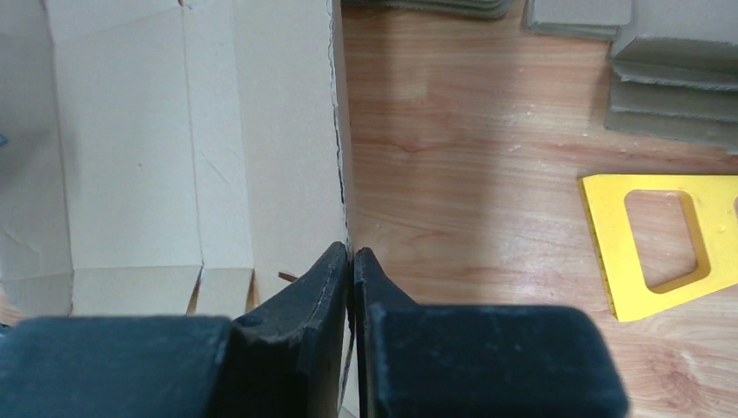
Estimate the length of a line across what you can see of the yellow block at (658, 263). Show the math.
Actual span: about 8.4 cm
Edges: (658, 175), (658, 312)
Span in the image = 312 - 175 = 137 px
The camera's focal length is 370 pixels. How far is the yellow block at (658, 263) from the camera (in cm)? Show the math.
Depth = focal length * actual span / span in the image = 370 * 8.4 / 137 = 22.7 cm
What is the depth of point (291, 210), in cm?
32.3
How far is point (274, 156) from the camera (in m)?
0.328
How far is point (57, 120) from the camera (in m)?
0.415
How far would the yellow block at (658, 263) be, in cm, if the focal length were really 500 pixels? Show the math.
Depth = focal length * actual span / span in the image = 500 * 8.4 / 137 = 30.7 cm
